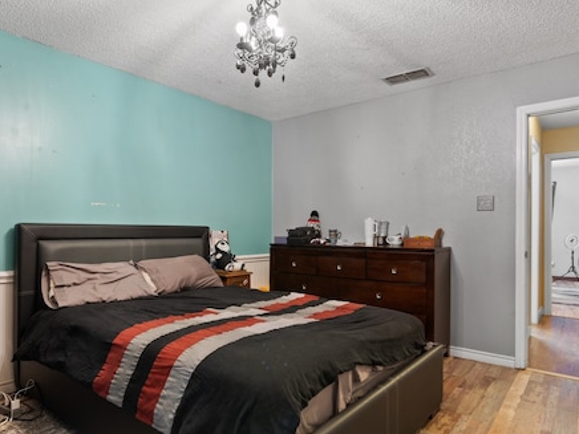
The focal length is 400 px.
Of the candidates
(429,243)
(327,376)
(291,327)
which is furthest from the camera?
(429,243)

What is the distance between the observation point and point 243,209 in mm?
4552

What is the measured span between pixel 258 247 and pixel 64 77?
2.60 m

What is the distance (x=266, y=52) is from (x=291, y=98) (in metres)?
2.06

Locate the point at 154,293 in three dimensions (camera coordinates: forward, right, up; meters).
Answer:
(2.92, -1.01, -0.58)

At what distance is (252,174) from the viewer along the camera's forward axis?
4703 millimetres

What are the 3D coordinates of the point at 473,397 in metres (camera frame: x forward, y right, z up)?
(2.72, 1.24, -1.23)

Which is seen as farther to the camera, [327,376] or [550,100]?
[550,100]

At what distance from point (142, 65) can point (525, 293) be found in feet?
12.0

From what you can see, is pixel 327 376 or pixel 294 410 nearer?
pixel 294 410

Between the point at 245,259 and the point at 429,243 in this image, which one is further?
the point at 245,259

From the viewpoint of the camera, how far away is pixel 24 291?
2.61 meters

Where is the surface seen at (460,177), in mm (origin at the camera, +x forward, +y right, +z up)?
(3709, 1520, 347)

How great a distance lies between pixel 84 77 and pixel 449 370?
3724 millimetres

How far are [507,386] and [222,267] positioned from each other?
259 centimetres

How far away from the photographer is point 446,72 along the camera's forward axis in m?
3.57

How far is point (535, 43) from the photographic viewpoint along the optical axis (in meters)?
3.06

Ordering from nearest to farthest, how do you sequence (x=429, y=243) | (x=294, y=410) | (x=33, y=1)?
(x=294, y=410) → (x=33, y=1) → (x=429, y=243)

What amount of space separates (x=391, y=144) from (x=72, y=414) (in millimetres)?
3492

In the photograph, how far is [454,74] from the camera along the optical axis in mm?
3636

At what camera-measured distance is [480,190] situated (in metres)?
3.60

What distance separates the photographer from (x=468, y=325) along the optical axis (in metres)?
3.60

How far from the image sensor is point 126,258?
3.19m
